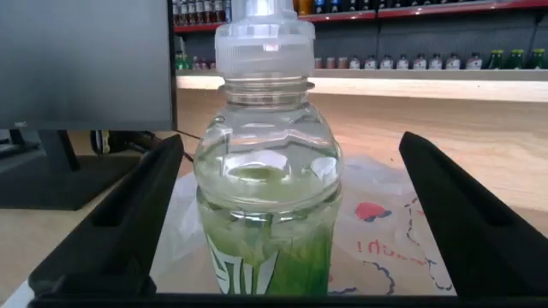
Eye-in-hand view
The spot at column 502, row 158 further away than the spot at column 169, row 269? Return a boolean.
true

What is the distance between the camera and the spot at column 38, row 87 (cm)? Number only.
46.1

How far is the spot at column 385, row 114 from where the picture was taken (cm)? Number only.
42.3

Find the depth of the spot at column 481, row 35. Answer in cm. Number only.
160.0

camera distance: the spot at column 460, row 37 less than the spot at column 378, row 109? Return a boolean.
false

